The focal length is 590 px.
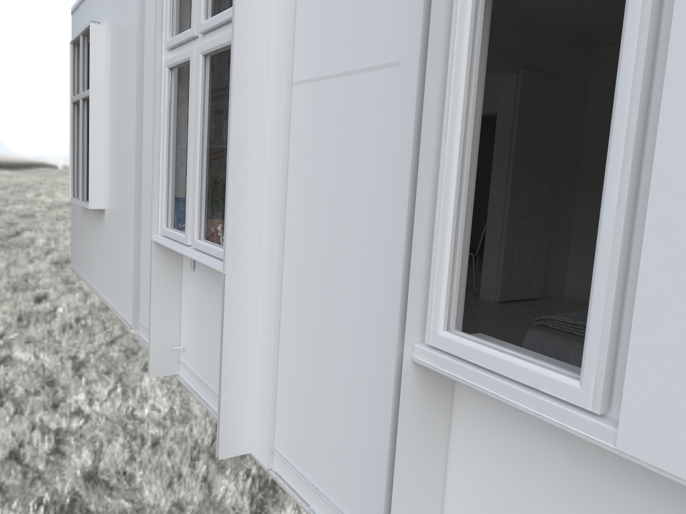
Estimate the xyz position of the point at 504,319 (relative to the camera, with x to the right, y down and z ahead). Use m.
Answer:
(1.48, 0.59, 5.43)

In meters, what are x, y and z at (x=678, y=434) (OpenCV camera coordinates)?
(0.51, 0.27, 0.91)

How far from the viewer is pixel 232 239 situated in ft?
7.78

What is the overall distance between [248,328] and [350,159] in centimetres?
92

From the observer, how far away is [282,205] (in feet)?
7.52

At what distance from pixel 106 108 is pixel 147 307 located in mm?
1986

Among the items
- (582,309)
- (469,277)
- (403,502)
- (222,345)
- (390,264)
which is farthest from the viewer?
(469,277)

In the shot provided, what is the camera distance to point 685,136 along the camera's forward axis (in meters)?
0.89

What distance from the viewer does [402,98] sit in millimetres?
1690

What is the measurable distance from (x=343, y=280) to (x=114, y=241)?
3437 mm

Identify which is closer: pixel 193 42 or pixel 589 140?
pixel 193 42

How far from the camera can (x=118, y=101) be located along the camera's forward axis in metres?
4.63

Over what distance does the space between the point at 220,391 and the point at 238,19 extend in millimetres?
1487

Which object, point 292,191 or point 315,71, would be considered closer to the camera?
point 315,71

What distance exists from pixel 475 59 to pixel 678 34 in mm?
474

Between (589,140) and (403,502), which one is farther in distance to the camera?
(589,140)

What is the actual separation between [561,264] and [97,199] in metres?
4.86

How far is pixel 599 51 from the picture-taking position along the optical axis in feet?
20.9

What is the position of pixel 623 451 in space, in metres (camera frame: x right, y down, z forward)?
(0.46, 0.33, 0.98)

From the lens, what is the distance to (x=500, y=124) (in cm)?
606

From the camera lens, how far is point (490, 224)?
621cm

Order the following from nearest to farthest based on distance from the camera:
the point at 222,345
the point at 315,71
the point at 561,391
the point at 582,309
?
the point at 561,391 < the point at 315,71 < the point at 222,345 < the point at 582,309

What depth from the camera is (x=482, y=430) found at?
145 centimetres
